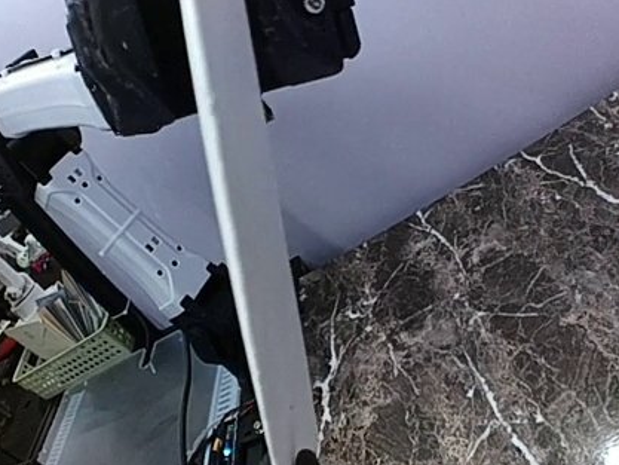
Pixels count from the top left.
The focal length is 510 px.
pixel <183, 231> depth (from camera) (centimeters)	73.4
pixel <517, 205> depth estimate (centimeters)	55.6
pixel <435, 176> depth estimate (centimeters)	69.6
pixel <202, 235> camera depth (centimeters)	74.0
d(pixel <126, 421>, pixel <517, 205>) (centimeters)	60.2
